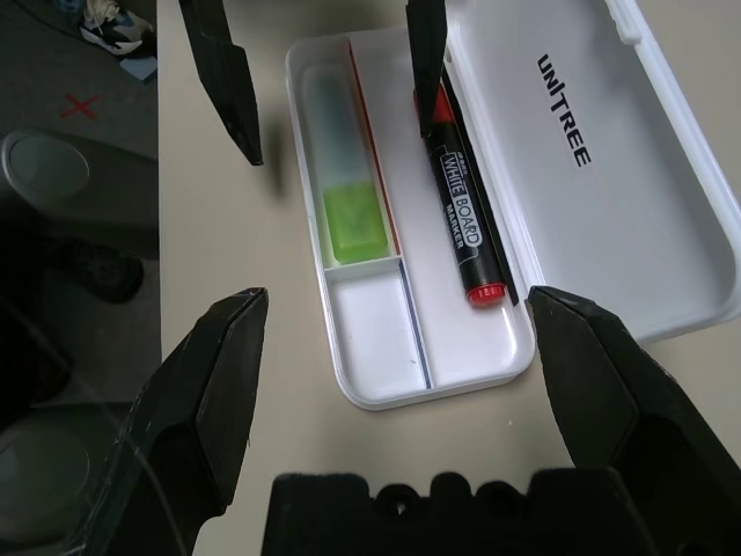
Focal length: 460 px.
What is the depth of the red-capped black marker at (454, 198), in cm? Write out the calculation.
Actual size ≈ 1.6 cm
Endpoints: (442, 202), (475, 192)
Size in pixels = √((475 − 442)² + (202 − 192)²) = 34 px
Distance = focal length × actual size ÷ size in pixels = 460 × 1.6 ÷ 34 = 21.6 cm
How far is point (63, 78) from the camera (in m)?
1.144
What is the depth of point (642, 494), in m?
0.078
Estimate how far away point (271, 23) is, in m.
0.264
